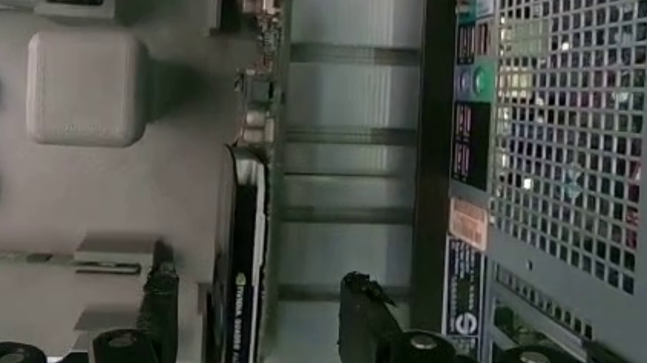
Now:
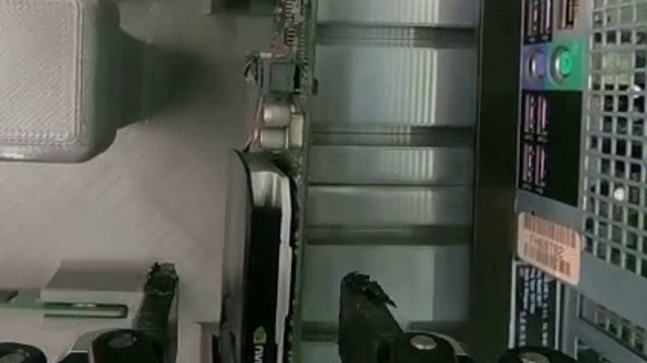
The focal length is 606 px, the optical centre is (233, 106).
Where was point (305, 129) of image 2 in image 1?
[276, 129]
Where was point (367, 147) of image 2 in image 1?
[333, 144]
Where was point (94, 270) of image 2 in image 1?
[113, 239]
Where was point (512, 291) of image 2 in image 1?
[446, 260]
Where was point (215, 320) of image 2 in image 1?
[209, 281]
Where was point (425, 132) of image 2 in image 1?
[381, 133]
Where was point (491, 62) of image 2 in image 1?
[431, 77]
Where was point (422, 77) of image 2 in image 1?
[378, 88]
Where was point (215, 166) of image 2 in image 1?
[211, 157]
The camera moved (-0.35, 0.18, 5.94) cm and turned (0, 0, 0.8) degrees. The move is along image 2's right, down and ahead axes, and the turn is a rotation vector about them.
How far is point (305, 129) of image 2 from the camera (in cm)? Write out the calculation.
Match in image 1: (276, 129)
Lens distortion: small
Corrected for the turn = (276, 129) rotated by (0, 0, -0.8) degrees = (276, 128)
Shift in x = 276 - 305 = -29 px
Pixels from centre = 276 - 233 = 43 px
Depth = (focal length * move right - pixels from centre * move ahead) / shift = (606 * (-0.35) - 43 * 5.94) / (-29) = (-212.1 - 255.42) / (-29) = -467.52 / (-29) = 16.1 cm
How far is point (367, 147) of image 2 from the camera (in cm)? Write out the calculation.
Match in image 1: (333, 144)
Lens distortion: small
Corrected for the turn = (333, 144) rotated by (0, 0, -0.8) degrees = (334, 143)
Shift in x = 334 - 367 = -33 px
Pixels from centre = 334 - 233 = 101 px
Depth = (focal length * move right - pixels from centre * move ahead) / shift = (606 * (-0.35) - 101 * 5.94) / (-33) = (-212.1 - 599.94) / (-33) = -812.04 / (-33) = 24.6 cm
